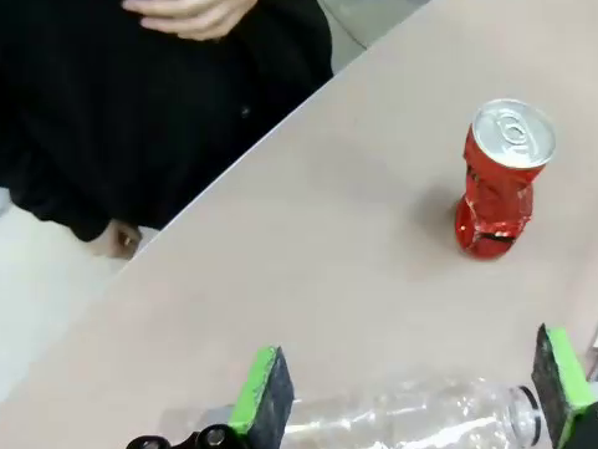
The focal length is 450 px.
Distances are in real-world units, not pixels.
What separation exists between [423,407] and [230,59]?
0.344 metres

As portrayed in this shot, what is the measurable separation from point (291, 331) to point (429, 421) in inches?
4.53

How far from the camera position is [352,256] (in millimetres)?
334

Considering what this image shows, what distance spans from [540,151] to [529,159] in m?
0.010

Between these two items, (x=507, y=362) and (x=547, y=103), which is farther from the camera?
(x=547, y=103)

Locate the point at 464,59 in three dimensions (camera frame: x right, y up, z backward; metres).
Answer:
(0.168, 0.171, -0.420)

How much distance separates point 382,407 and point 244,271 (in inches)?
5.48

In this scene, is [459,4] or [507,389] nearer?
[507,389]

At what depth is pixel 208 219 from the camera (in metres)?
0.353

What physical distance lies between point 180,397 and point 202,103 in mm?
261

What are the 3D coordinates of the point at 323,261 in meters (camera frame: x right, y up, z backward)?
(0.018, -0.028, -0.333)

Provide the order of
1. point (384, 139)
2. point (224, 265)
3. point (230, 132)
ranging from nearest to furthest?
point (224, 265) → point (384, 139) → point (230, 132)

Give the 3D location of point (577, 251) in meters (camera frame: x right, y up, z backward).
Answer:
(0.231, -0.022, -0.325)

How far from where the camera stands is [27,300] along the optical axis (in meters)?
1.142

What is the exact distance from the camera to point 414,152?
1.219 ft

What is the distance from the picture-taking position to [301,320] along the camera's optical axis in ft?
1.034

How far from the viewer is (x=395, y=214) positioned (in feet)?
1.139

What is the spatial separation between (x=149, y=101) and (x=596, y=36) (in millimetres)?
519

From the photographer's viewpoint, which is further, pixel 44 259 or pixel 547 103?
pixel 44 259

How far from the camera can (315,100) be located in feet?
1.318

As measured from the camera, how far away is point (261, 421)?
10.9 centimetres

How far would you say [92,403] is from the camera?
0.292 metres

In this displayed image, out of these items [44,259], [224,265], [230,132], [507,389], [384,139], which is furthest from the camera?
[44,259]
